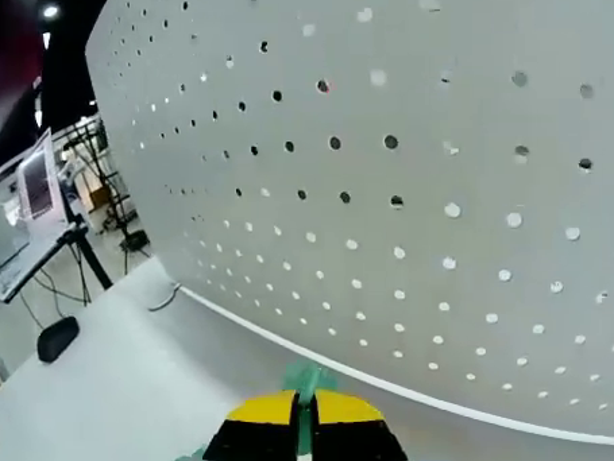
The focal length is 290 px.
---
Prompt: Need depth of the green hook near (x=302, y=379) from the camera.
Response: Looks like 11.6 centimeters.

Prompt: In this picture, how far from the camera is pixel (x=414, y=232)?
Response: Around 11.8 centimeters.

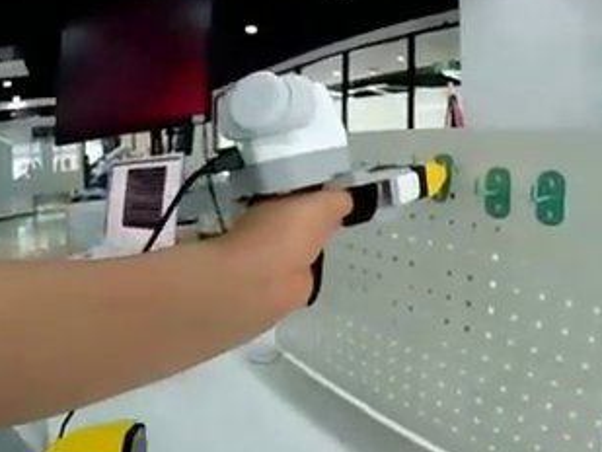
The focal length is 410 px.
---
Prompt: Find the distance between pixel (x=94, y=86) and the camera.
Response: 92.9 centimeters.

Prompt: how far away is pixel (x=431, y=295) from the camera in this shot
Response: Its depth is about 40.8 centimeters.

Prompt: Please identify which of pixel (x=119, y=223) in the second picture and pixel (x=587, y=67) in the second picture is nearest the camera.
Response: Pixel (x=119, y=223) in the second picture is closer to the camera.

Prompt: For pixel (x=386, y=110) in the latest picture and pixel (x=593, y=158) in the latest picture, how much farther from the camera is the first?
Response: About 406.4 centimeters further away.

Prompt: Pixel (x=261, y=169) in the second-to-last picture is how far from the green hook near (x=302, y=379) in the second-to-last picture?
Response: It's about 11.1 centimeters.

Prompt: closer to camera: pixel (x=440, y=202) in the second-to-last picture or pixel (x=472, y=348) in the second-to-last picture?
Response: Pixel (x=440, y=202) in the second-to-last picture is nearer the lens.

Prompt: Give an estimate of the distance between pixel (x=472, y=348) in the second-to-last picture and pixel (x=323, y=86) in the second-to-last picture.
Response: It's about 14.8 centimeters.

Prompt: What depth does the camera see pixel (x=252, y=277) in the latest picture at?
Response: Its depth is about 22.7 centimeters.

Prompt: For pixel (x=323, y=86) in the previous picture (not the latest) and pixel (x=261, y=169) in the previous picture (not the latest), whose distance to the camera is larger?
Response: pixel (x=261, y=169) in the previous picture (not the latest)

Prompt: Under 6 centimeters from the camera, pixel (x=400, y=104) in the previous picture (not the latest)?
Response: no

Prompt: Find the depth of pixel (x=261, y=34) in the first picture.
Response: 10.9 centimeters or so.

